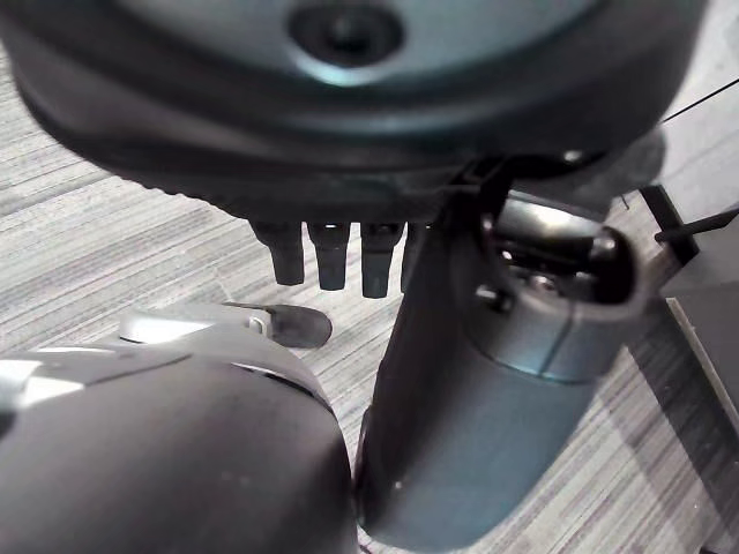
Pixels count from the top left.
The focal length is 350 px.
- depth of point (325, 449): 10 cm.
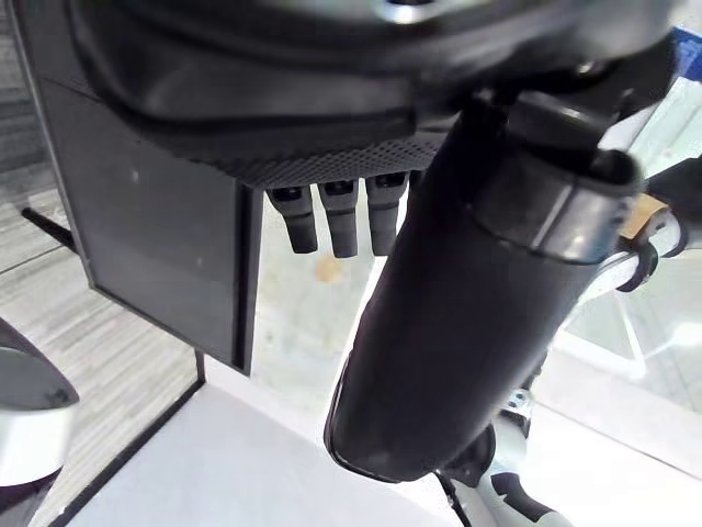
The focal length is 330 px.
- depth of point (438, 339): 6 cm.
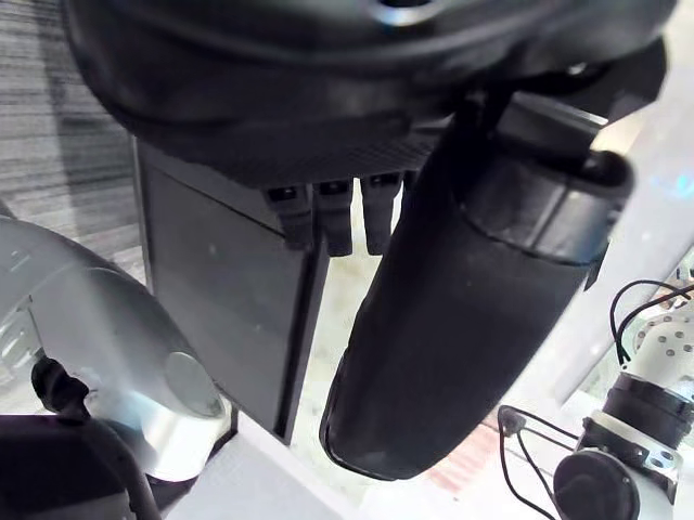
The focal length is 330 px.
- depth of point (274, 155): 6 cm.
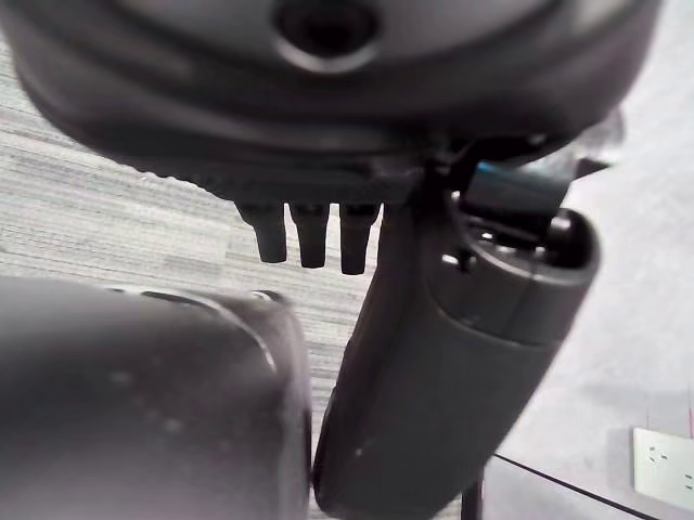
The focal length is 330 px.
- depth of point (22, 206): 50 cm.
